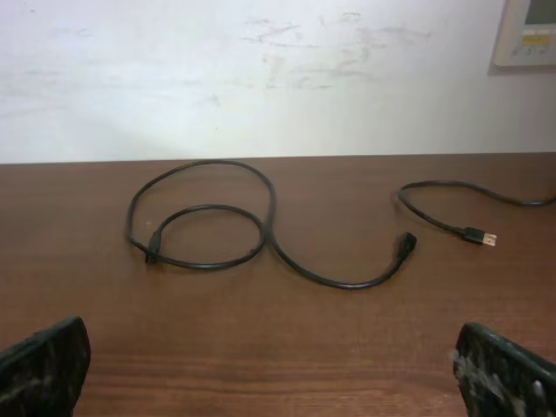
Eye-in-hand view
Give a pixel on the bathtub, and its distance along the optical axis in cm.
I can't tell, because I don't see any bathtub.

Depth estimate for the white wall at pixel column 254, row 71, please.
Its depth is about 55.0 centimetres.

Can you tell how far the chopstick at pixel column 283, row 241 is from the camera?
I can't spot any chopstick.

